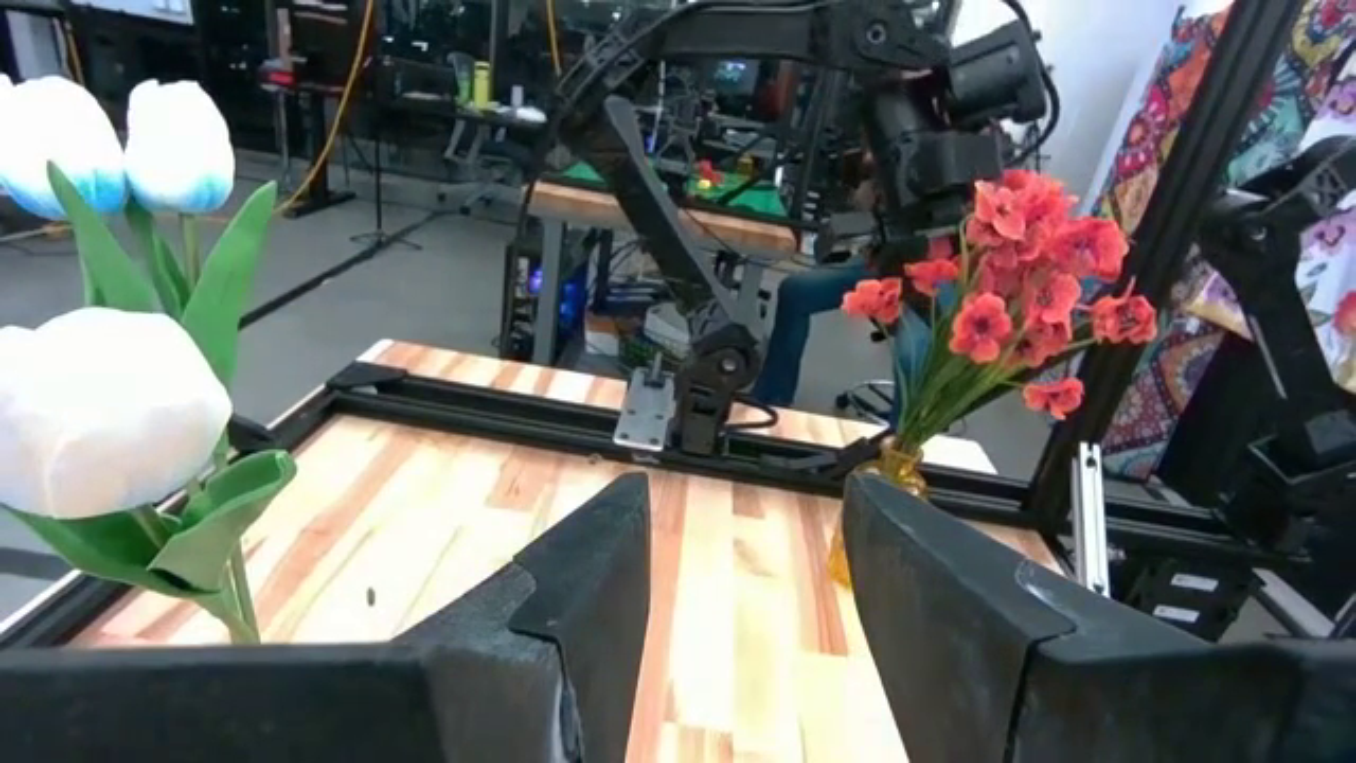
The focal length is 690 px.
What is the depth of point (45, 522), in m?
0.144
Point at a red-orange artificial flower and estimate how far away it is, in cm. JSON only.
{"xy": [982, 327], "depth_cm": 39.9}
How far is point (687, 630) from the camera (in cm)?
49.8
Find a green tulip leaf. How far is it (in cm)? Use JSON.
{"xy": [223, 509], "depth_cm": 14.5}
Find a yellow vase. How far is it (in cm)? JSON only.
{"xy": [901, 458], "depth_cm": 53.6}
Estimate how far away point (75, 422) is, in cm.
10.5
